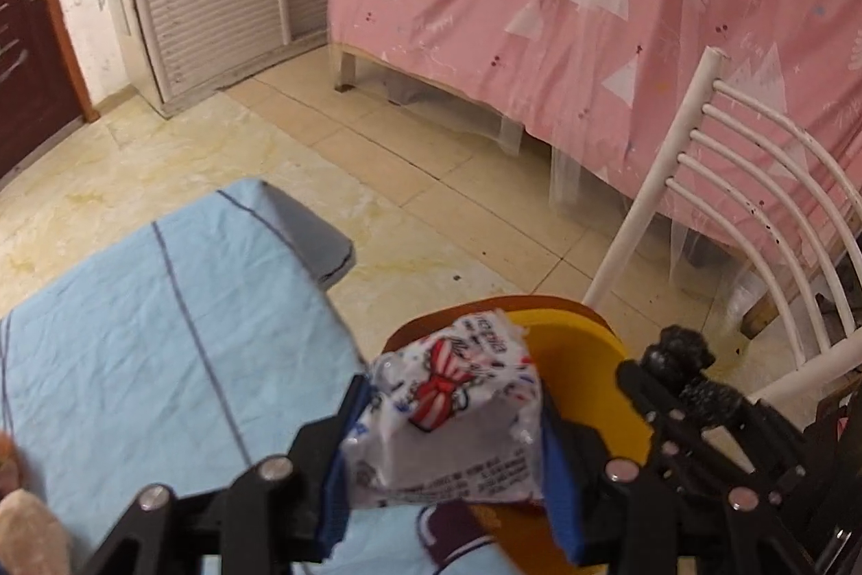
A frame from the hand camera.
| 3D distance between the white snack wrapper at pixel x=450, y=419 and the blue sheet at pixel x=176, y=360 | 7.2 inches. |
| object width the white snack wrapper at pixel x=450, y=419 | 1.6 inches. |
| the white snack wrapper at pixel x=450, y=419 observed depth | 3.6 inches. |
